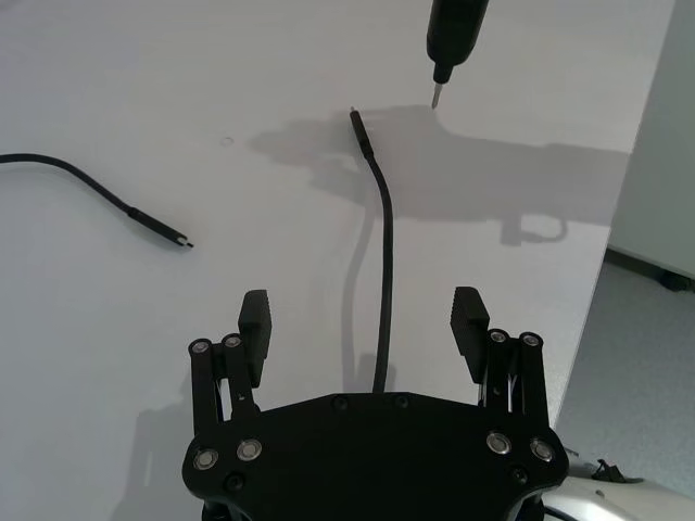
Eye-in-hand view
Operator: Depth to the spot at <110, 164>, please.
Robot: around 29.0 cm
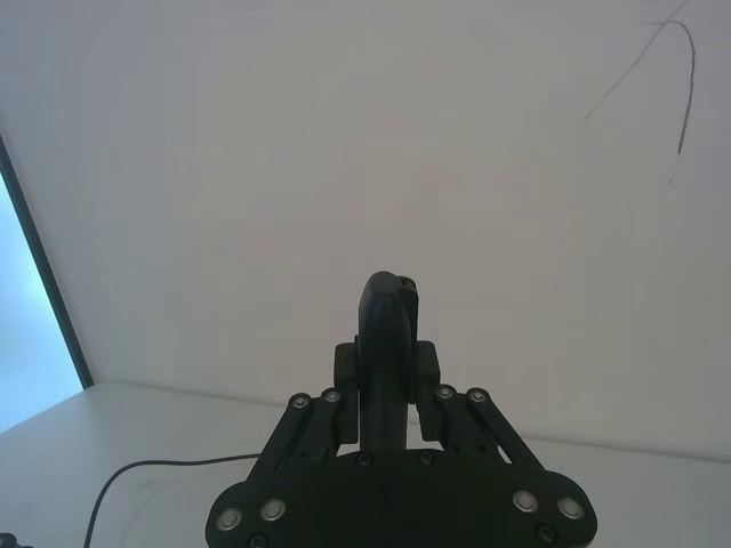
Operator: Depth to the spot at <25, 292>, please.
Robot: around 81.8 cm
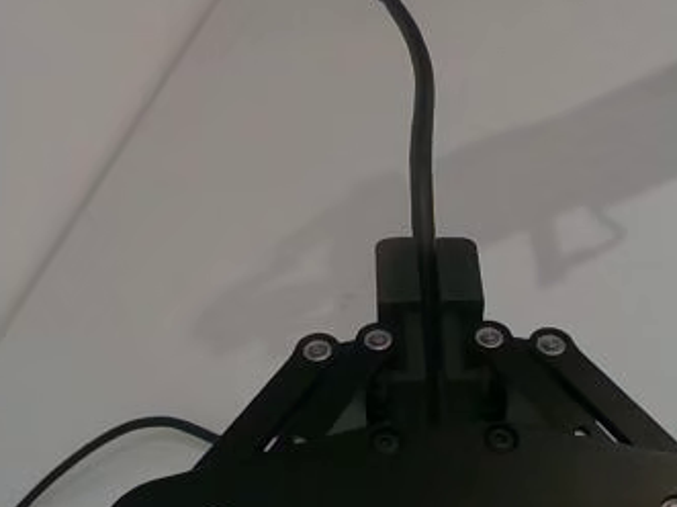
Operator: Depth to the spot at <330, 189>, please.
Robot: around 48.3 cm
